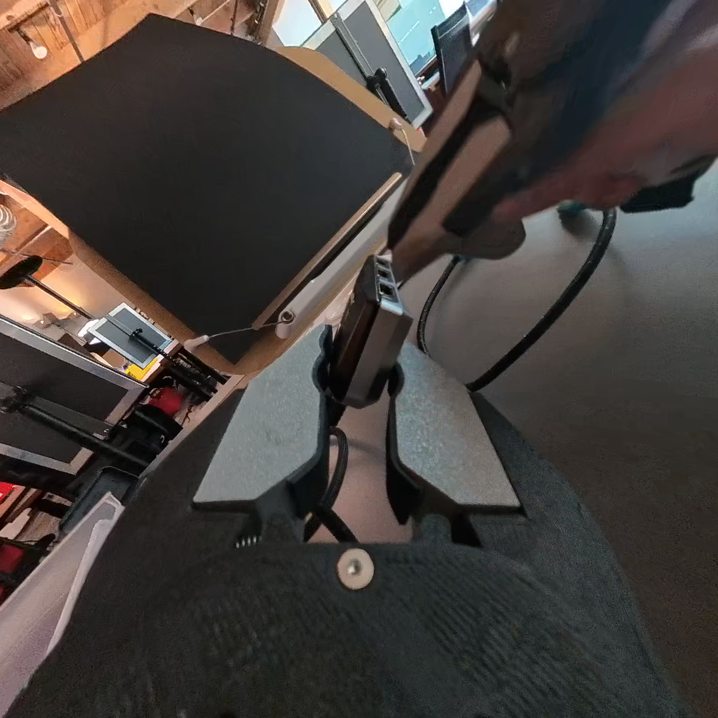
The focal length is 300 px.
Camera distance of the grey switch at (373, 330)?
9.6cm.
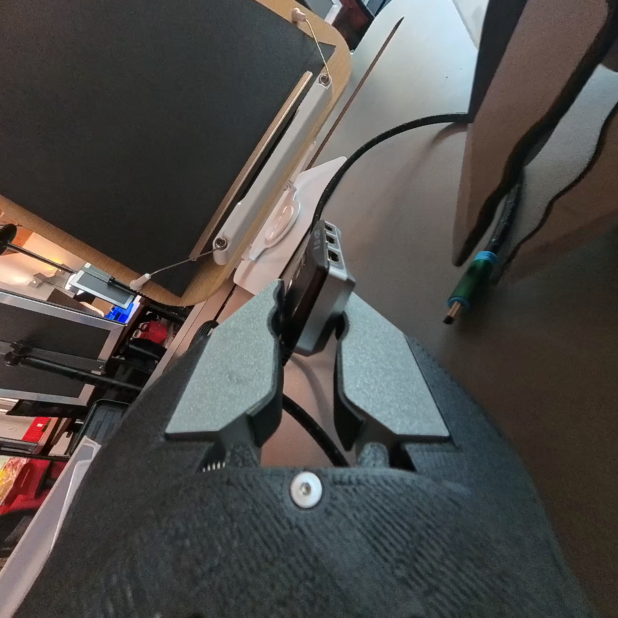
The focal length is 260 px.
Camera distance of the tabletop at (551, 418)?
10.1cm.
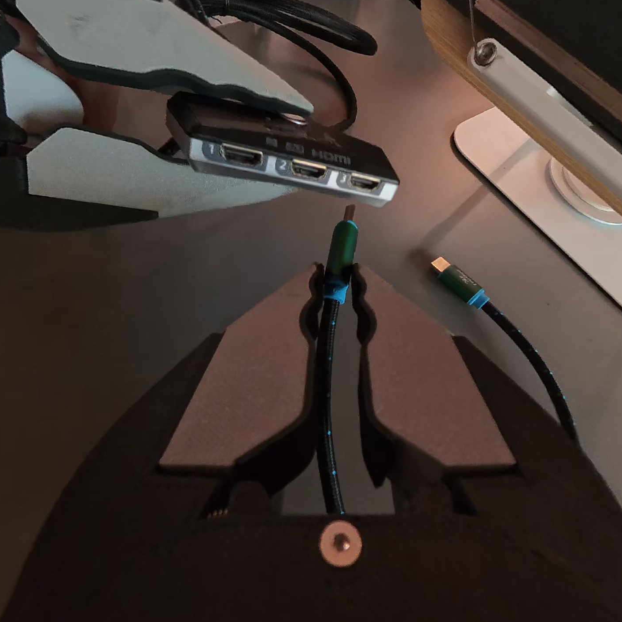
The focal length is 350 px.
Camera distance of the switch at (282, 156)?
13.3cm.
